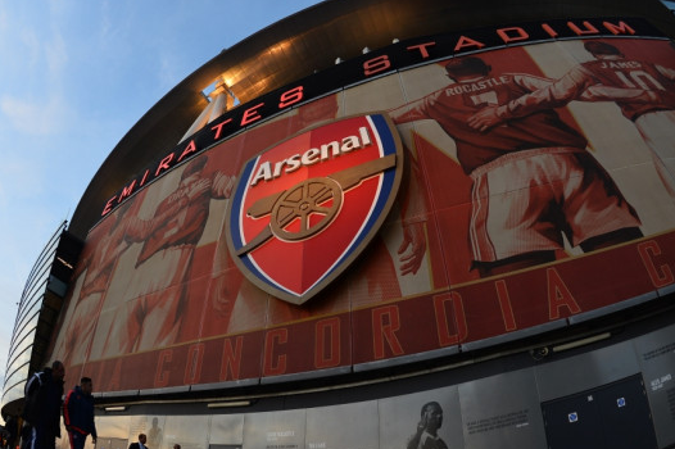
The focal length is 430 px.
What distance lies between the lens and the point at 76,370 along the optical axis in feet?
56.1

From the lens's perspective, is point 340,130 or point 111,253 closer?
point 340,130

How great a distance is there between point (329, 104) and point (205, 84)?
13.8 meters

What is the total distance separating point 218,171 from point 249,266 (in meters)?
6.31

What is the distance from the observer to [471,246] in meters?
11.4

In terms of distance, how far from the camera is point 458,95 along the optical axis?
1496cm

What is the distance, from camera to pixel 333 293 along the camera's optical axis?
12.1 meters

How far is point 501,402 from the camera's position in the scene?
966 centimetres

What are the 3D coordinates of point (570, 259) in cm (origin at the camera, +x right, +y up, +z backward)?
(574, -88, -1051)

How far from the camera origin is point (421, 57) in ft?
55.8

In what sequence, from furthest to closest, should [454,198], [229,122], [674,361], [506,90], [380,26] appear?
[380,26] → [229,122] → [506,90] → [454,198] → [674,361]

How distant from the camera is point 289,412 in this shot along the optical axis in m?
11.3

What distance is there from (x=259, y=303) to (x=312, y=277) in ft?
6.71

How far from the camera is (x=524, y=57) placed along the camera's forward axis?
1595cm

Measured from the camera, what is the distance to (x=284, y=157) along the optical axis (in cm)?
1591

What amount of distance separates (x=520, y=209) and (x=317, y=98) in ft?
32.6

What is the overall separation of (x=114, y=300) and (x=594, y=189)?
58.0ft

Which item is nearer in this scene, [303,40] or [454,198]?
[454,198]

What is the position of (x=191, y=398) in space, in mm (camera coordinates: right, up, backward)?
(-4412, -5255, -12738)

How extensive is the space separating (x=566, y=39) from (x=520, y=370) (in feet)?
43.7

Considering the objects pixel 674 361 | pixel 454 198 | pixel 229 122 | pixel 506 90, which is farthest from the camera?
pixel 229 122

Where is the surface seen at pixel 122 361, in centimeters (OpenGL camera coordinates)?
(-768, -488, -1507)

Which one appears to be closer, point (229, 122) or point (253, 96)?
point (229, 122)
